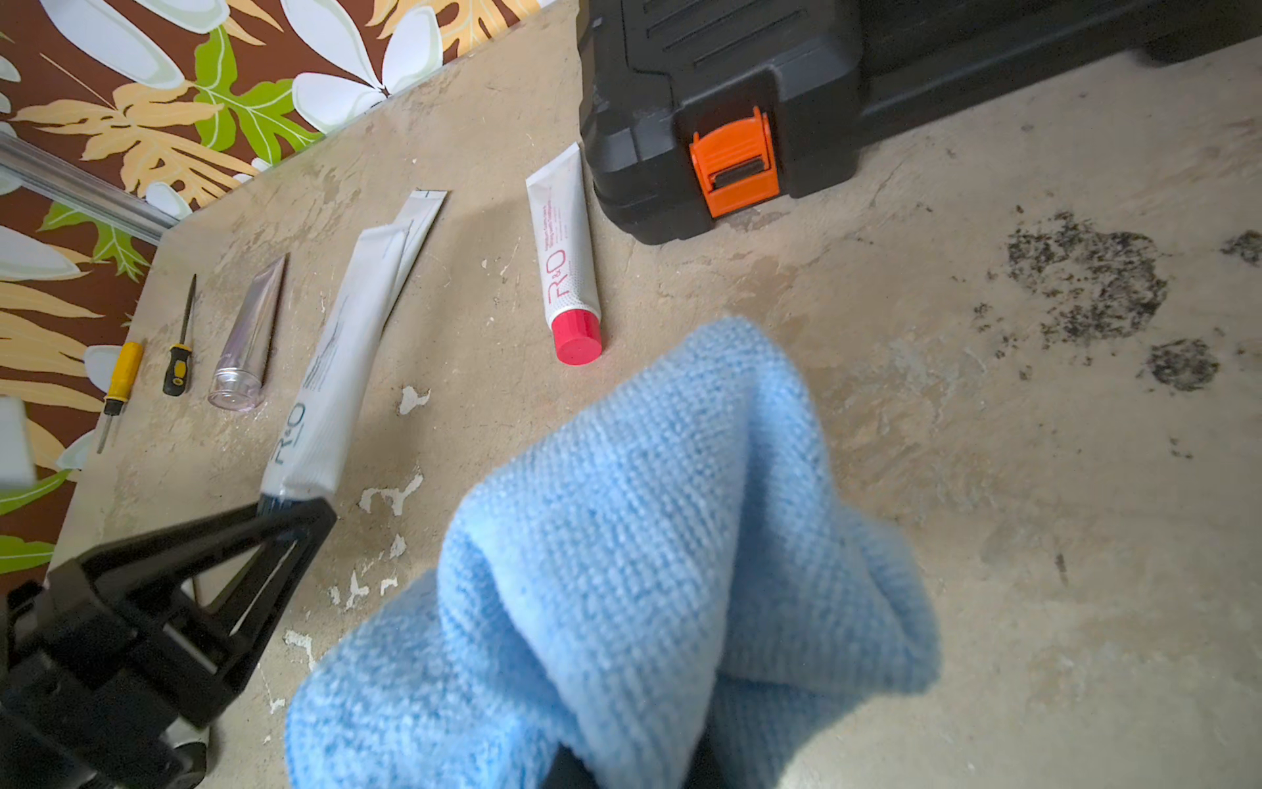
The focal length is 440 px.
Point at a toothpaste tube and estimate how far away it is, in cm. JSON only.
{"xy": [554, 187], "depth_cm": 31.1}
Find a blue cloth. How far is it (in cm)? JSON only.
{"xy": [659, 593], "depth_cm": 6.3}
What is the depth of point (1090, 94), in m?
0.20
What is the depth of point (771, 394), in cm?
8.0
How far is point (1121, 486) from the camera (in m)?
0.16
